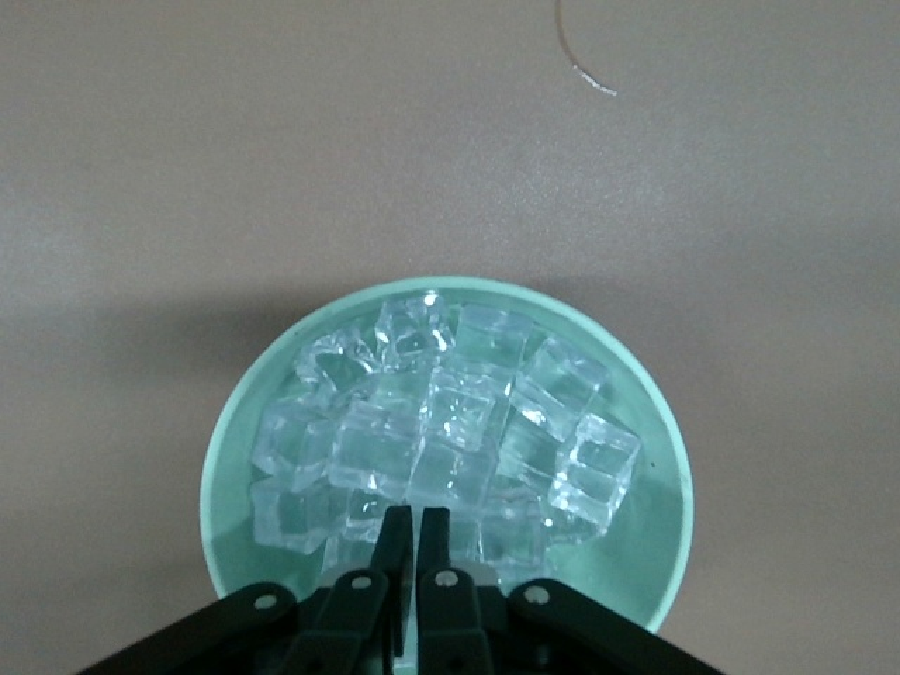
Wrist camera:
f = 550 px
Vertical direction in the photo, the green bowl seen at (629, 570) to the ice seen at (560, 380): up.
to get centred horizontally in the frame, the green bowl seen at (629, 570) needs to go left.
